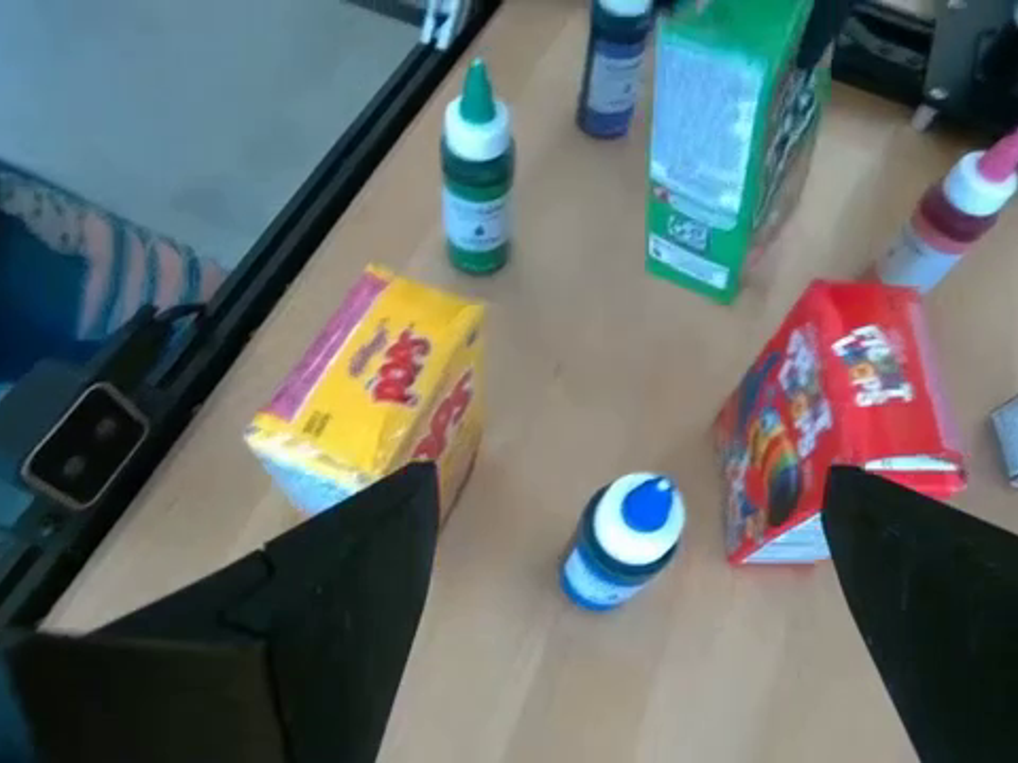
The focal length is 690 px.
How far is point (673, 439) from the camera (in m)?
0.34
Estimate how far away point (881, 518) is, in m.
0.09
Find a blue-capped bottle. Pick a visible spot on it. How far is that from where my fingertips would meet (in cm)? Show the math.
Where the fingertips would meet: at (640, 494), depth ~ 10.9 cm
Blue-capped bottle: at (626, 539), depth ~ 21.7 cm
Forward = object depth - fingertip depth = 21.7 - 10.9 = 10.8 cm
Right of the fingertips ~ 0.6 cm
Down from the fingertips ~ 3.2 cm
Total distance = sqrt(forward**2 + right**2 + down**2) = sqrt(10.8**2 + 0.6**2 + 3.2**2) = 11.3 cm
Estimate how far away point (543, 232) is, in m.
0.39
